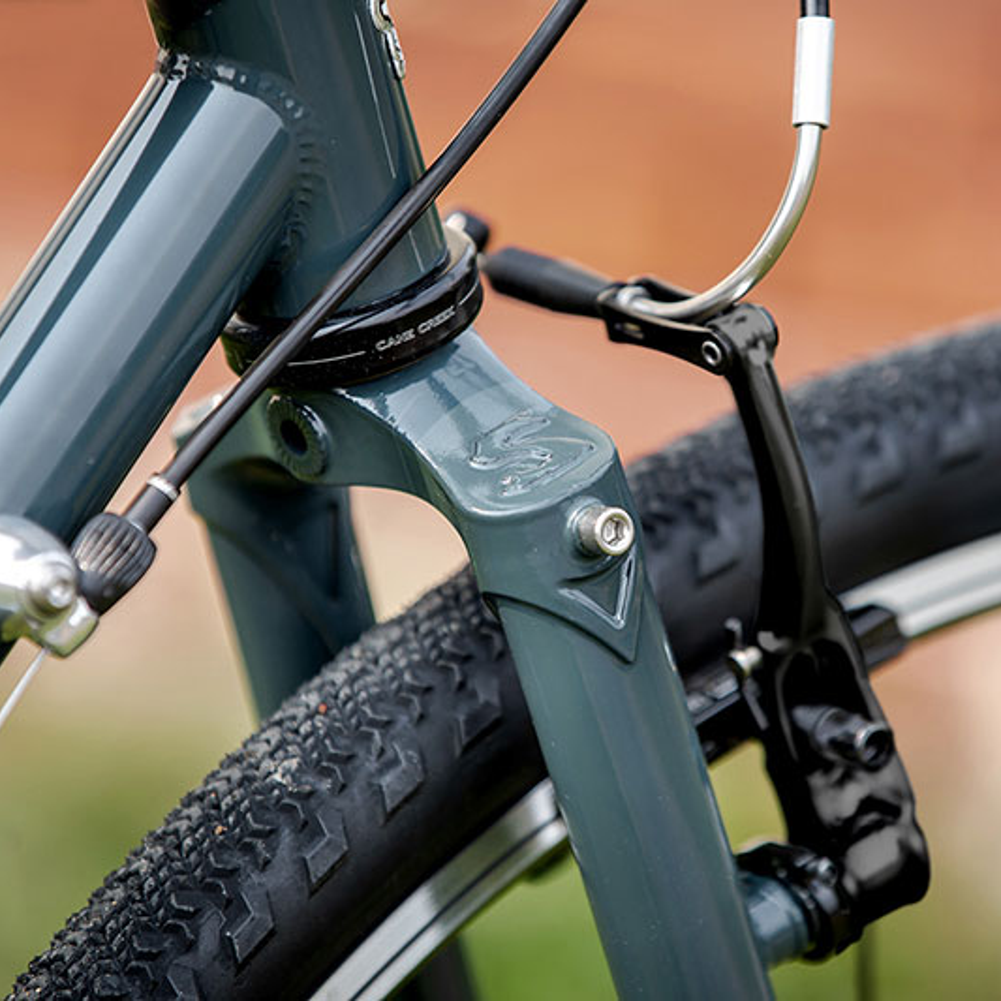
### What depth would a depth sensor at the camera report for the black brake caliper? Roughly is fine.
44 centimetres

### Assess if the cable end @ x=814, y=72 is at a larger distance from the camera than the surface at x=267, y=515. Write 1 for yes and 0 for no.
0

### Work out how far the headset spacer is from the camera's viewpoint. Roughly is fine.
40 centimetres

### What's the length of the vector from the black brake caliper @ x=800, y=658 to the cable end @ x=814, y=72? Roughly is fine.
11 centimetres

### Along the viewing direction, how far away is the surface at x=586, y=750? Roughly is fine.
40 centimetres

